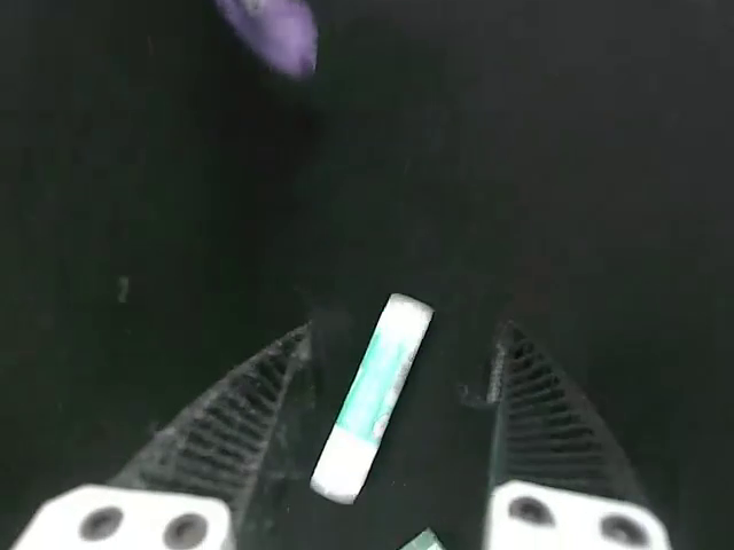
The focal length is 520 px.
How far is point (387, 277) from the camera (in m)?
0.235
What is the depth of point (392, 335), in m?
0.226
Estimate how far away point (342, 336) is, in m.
0.230
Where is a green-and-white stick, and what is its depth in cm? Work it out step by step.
Position in the image: (372, 394)
Endpoints: (330, 498), (412, 298)
Apparent span = sqrt((412 - 330)^2 + (498 - 298)^2) = 216 px
True span ≈ 9.2 cm
Distance from the camera = focal length * true span / apparent span = 520 * 9.2 / 216 = 22.1 cm
